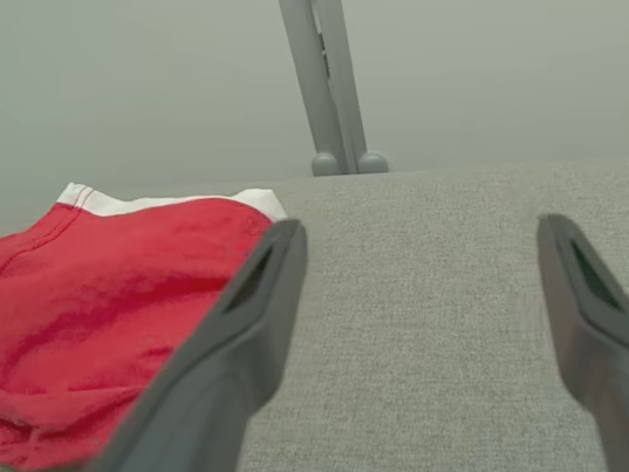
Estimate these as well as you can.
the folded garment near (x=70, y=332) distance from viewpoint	322 mm
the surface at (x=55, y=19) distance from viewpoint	791 mm
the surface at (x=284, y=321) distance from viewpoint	94 mm
